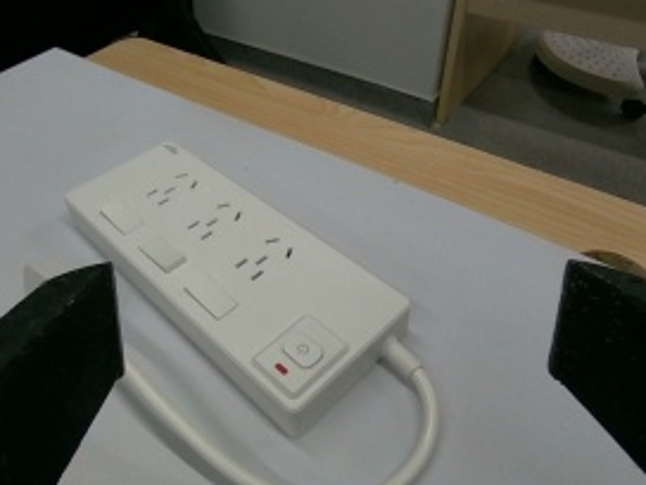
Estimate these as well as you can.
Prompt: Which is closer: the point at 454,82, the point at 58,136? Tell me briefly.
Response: Going with the point at 58,136.

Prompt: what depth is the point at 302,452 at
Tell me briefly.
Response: About 23.2 cm.

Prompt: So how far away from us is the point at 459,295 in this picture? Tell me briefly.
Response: I'd estimate 29.9 cm.

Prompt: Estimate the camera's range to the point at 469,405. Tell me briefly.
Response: Depth: 25.1 cm.

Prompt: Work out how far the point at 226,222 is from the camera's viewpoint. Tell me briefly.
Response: Close to 30.5 cm.

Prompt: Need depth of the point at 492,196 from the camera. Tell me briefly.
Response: 39.3 cm from the camera.

